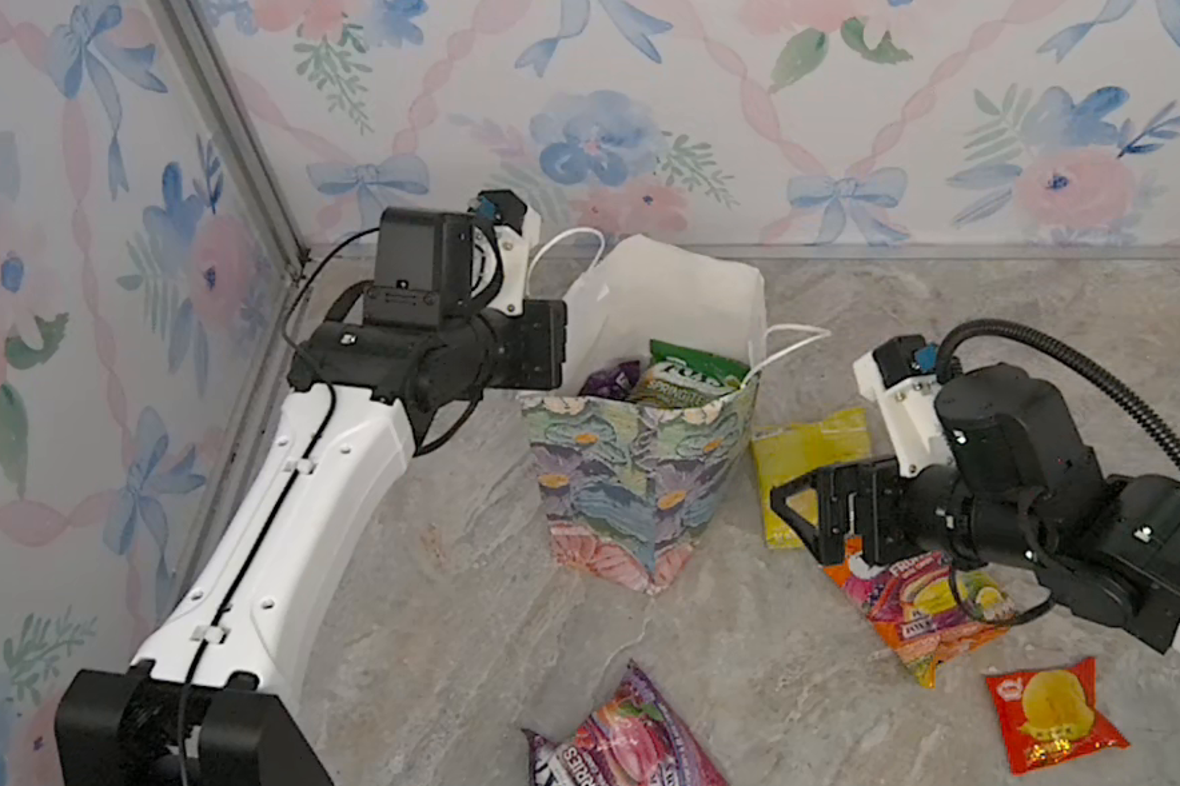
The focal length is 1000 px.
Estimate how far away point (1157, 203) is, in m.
1.220
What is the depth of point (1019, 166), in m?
1.180
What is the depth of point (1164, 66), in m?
1.067
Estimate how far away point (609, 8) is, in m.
1.026
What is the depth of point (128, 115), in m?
0.930
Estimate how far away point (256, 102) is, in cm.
109.8
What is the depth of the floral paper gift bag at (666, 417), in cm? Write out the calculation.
Real size ≈ 32.0 cm
Endpoints: (648, 588), (685, 246)
Size in the image = √((685 - 648)² + (588 - 246)²) = 344 px
Distance from the camera = focal length × real size / size in the image = 1000 × 32.0 / 344 = 93.0 cm
